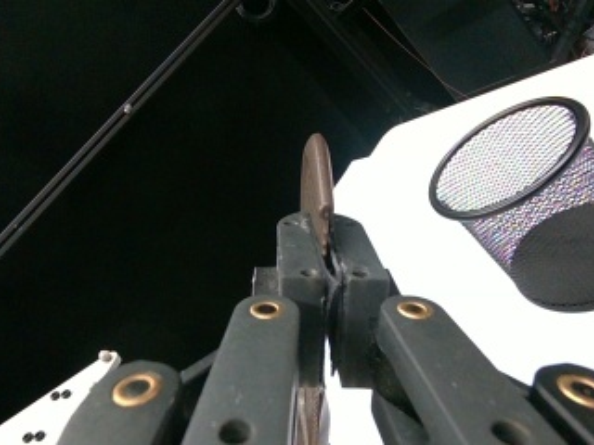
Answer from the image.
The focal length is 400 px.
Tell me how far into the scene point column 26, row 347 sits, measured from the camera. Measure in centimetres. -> 115.4 cm
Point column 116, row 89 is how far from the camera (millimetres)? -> 1204 mm
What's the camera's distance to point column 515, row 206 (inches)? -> 7.9 in
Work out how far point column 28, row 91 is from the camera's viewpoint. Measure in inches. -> 43.7 in
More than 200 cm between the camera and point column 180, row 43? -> No
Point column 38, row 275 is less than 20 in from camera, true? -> No
